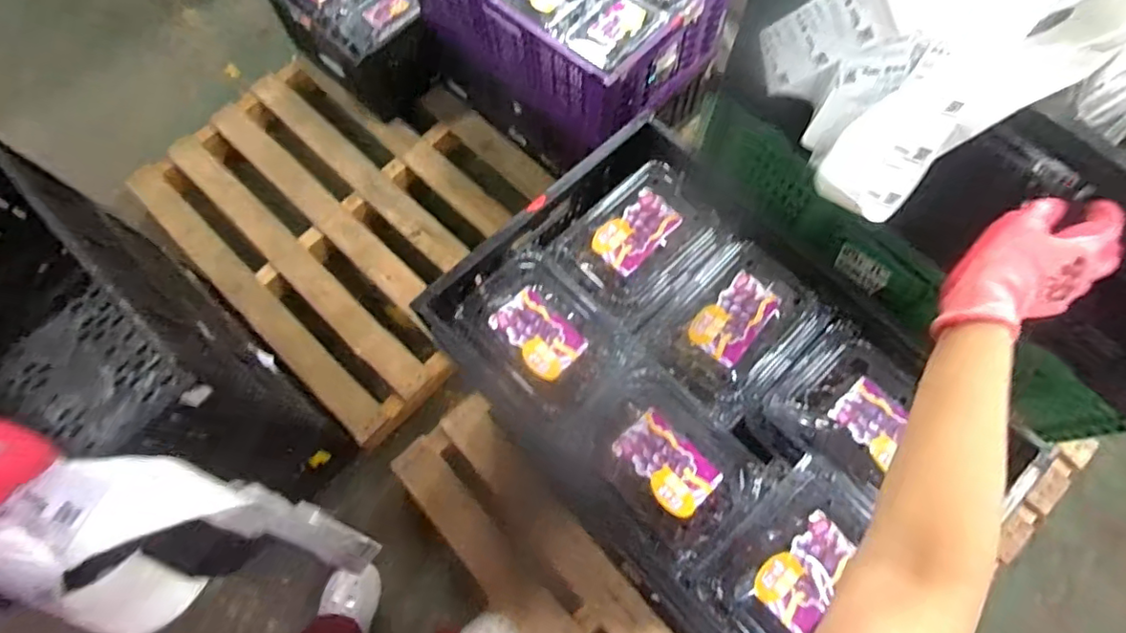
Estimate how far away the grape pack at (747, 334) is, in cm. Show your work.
Opposite edges: (679, 383), (791, 271)
Physical span ~ 19.5 cm
Span in the image = sqrt((791 - 679)**2 + (383 - 271)**2) = 158 px
Focal length ~ 580 px
Distance from the camera = focal length * physical span / span in the image = 580 * 19.5 / 158 = 71.6 cm
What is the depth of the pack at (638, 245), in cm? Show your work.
Opposite edges: (581, 294), (699, 193)
Physical span ~ 19.8 cm
Span in the image = sqrt((699 - 581)**2 + (294 - 193)**2) = 155 px
Distance from the camera = focal length * physical span / span in the image = 580 * 19.8 / 155 = 74.1 cm
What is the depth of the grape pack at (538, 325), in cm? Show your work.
Opposite edges: (477, 277), (599, 392)
Physical span ~ 20.3 cm
Span in the image = sqrt((599 - 477)**2 + (392 - 277)**2) = 168 px
Distance from the camera = focal length * physical span / span in the image = 580 * 20.3 / 168 = 70.1 cm
